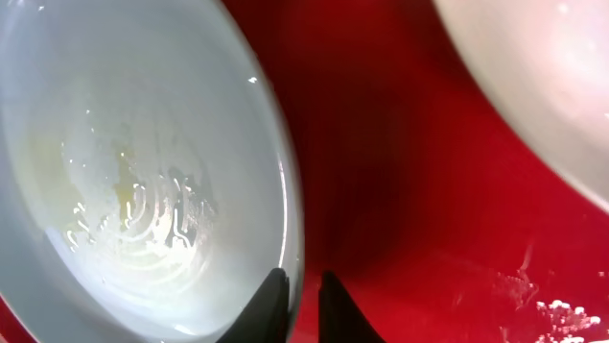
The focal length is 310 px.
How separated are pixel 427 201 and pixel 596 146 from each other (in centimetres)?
3.8

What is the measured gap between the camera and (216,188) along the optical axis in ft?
0.376

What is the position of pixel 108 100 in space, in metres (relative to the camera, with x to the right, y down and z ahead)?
(-0.079, -0.029, 0.124)

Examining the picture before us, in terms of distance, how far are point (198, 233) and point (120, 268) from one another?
2.20 inches

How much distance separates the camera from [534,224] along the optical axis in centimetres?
8.0

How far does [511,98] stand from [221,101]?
0.084 meters

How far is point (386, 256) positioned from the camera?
9.7cm

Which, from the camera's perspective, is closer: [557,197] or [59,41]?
[557,197]

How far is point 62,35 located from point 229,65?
8.0 cm

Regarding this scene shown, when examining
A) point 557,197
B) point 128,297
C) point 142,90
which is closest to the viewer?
point 557,197

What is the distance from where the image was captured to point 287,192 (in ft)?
0.342

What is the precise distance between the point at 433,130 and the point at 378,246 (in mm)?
39

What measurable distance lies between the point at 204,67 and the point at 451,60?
0.076 m

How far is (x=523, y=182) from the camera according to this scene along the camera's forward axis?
79 millimetres

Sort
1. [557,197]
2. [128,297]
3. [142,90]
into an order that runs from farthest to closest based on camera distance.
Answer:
1. [128,297]
2. [142,90]
3. [557,197]

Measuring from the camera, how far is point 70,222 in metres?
0.155

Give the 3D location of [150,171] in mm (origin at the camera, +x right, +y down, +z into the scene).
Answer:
(-63, 0, 125)

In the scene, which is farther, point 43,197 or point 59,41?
point 43,197

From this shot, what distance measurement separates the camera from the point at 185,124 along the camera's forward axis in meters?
0.113

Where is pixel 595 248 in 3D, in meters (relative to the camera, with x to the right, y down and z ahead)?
(0.072, 0.019, 0.077)

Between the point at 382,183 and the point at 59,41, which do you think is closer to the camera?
the point at 382,183

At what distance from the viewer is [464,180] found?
0.276ft

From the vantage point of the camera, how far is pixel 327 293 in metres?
0.076
